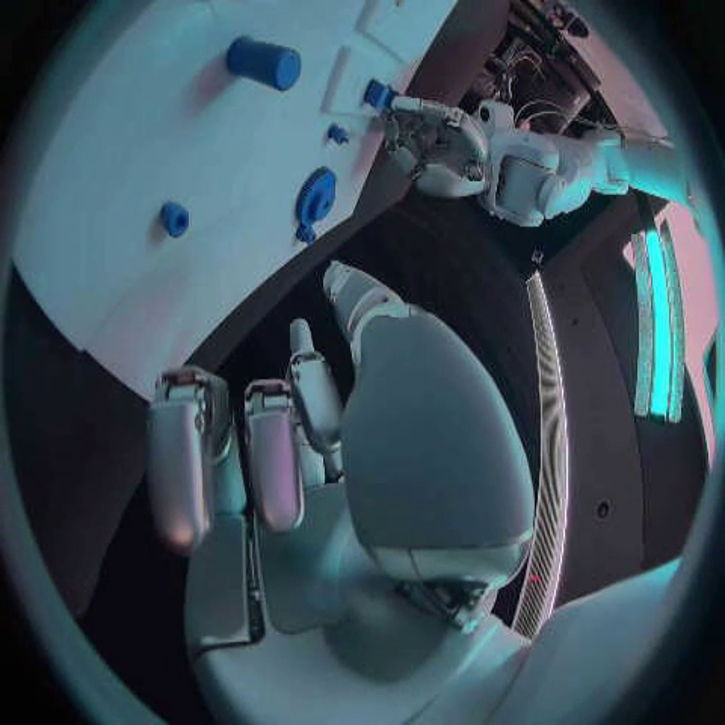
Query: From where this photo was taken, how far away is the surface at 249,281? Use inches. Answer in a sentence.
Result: It's 8.1 inches away.
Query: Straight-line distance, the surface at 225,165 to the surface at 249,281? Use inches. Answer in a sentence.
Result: That's roughly 4.8 inches.
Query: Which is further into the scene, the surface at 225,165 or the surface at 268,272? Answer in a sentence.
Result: The farther one is the surface at 268,272.
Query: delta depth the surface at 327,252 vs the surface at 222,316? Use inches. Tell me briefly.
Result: 7.9 inches behind.
